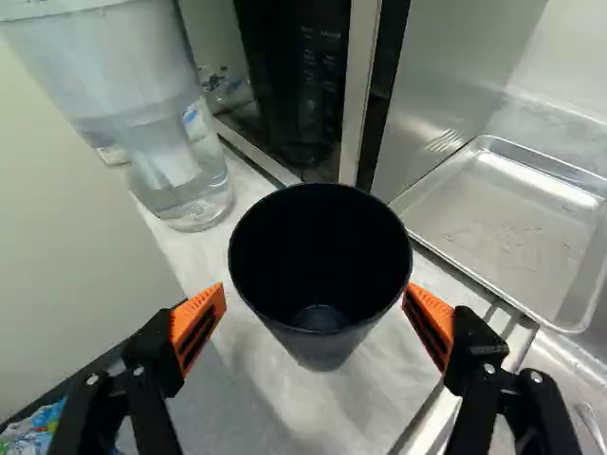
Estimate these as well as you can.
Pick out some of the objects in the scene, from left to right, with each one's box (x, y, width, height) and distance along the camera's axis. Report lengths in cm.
- black cup: [229, 184, 184, 187]; 19.6 cm
- metal baking tray: [391, 136, 216, 197]; 31.8 cm

